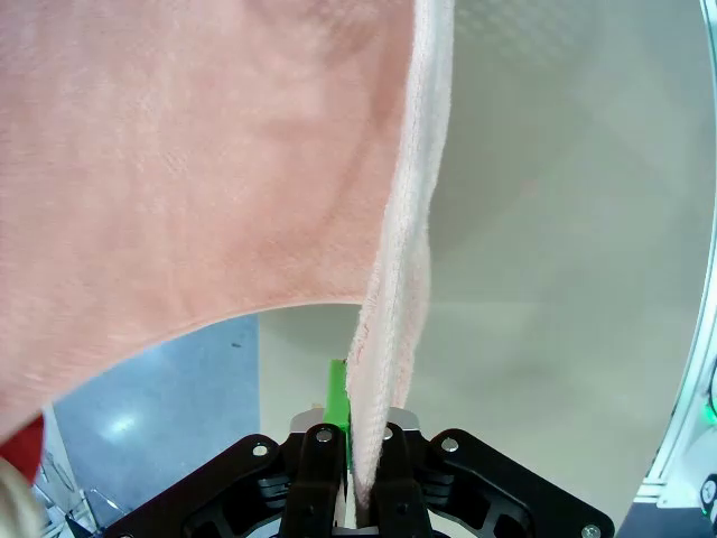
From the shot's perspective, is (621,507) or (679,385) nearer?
(679,385)

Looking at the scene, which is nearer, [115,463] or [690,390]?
[690,390]

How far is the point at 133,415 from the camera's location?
82.48 inches

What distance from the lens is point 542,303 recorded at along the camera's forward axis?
1.468 feet

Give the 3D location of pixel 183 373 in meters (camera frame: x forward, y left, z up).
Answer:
(1.866, 0.875, -0.492)

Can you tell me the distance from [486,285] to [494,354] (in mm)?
88

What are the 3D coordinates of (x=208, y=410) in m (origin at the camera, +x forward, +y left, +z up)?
(1.847, 0.738, -0.671)

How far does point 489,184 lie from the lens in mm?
446

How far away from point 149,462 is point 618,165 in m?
2.712

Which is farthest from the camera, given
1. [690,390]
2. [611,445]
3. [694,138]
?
[690,390]

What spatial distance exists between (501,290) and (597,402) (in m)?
0.201

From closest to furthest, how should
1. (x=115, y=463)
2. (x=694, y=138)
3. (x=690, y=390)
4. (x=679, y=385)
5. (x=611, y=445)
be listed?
(x=694, y=138), (x=679, y=385), (x=611, y=445), (x=690, y=390), (x=115, y=463)

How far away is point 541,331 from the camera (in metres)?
0.453

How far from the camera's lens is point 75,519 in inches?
104.49

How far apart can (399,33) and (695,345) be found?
2.157ft

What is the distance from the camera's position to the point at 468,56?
1.390ft

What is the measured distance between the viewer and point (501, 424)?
489mm

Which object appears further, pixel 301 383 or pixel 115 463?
pixel 115 463

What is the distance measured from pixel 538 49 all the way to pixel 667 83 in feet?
0.556

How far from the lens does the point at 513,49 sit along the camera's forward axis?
15.92 inches

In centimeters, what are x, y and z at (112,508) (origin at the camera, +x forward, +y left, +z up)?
(253.4, 203.8, -193.4)

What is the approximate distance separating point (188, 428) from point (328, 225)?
6.196 feet

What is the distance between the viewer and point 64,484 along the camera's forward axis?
9.184 ft
